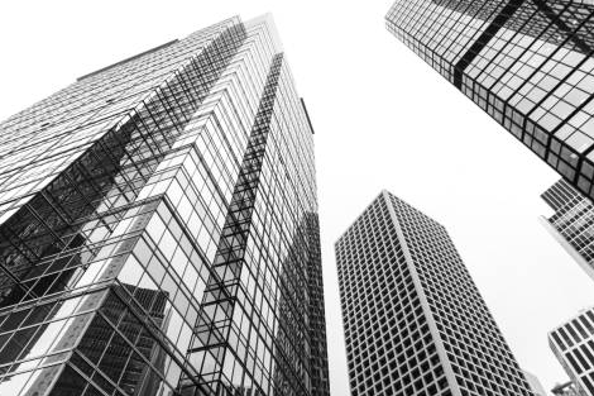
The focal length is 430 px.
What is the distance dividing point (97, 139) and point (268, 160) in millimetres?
20179

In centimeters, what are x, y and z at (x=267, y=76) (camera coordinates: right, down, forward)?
(-459, -1870, 6844)

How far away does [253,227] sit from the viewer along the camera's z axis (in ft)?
114

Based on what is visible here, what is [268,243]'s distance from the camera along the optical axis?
37.6 meters

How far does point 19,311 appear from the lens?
1846 cm

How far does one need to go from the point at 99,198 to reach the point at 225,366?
495 inches

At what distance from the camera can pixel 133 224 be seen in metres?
22.3

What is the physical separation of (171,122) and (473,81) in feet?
88.3

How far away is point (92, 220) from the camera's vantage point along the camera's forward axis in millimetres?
24187

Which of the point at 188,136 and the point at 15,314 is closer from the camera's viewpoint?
the point at 15,314

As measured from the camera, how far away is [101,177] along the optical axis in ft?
92.4

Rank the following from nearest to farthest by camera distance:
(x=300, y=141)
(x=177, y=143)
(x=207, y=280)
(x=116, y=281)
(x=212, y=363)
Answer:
(x=116, y=281) < (x=212, y=363) < (x=207, y=280) < (x=177, y=143) < (x=300, y=141)

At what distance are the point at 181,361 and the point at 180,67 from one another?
34.1 metres

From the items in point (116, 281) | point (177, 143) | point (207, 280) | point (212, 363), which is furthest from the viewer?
point (177, 143)

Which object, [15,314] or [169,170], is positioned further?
[169,170]

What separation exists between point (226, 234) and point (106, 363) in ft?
54.3

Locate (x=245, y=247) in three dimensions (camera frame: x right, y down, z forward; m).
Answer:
(-3.68, 3.57, 31.11)

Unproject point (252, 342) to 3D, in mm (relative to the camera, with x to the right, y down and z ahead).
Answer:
(-2870, 9219, 27351)

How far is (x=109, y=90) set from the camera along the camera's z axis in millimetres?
52088

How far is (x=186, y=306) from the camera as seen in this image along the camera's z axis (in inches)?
883

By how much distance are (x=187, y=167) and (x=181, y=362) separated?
12.9m

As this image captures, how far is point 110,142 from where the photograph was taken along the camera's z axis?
30117 millimetres

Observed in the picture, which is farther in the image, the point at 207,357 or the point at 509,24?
the point at 509,24
